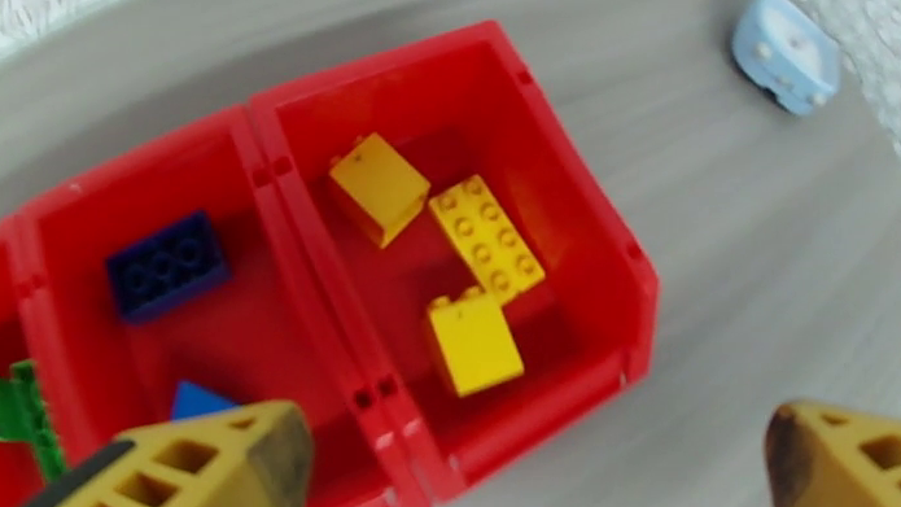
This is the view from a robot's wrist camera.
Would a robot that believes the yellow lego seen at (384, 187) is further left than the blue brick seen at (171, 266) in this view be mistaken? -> Yes.
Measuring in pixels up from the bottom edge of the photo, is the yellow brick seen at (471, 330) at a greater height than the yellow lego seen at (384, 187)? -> No.
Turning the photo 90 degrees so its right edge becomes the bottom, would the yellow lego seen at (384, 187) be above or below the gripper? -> Above.
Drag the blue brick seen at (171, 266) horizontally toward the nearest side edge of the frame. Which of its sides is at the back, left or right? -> Right.
